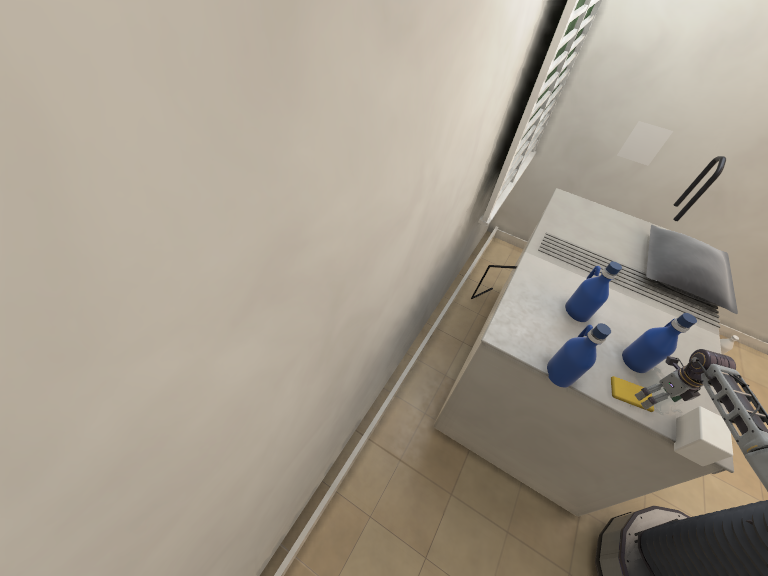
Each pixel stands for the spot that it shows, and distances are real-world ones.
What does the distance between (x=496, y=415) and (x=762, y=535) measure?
0.87m

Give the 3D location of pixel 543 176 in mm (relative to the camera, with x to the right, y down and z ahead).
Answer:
(1285, -898, 2802)

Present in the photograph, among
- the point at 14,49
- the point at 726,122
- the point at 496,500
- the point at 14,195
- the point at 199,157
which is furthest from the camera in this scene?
the point at 726,122

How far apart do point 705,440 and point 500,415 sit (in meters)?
0.71

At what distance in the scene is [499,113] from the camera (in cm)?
151.2

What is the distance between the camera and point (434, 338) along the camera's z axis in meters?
2.48

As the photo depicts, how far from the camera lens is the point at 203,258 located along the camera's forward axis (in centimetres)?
43.0

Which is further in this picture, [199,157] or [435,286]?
[435,286]

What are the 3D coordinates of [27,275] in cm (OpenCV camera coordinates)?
(-28.6, -1.0, 27.9)

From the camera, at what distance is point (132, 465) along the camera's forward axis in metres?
0.49

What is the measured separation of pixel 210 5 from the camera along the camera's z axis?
0.31m

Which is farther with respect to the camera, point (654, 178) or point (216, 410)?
point (654, 178)

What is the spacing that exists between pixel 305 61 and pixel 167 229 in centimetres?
26.2

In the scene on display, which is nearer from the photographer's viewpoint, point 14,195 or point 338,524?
point 14,195

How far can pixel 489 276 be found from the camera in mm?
2960

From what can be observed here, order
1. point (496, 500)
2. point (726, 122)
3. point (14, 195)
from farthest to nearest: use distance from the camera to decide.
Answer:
point (726, 122) → point (496, 500) → point (14, 195)

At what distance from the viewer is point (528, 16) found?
121.2 centimetres

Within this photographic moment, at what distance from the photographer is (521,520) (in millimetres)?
1787

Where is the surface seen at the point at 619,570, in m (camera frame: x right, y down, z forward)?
(1.020, 1.224, 1.507)

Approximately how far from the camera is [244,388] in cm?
66.6

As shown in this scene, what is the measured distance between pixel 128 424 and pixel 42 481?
0.291 feet

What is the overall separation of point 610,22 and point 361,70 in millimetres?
2413

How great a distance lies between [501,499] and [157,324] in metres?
2.00
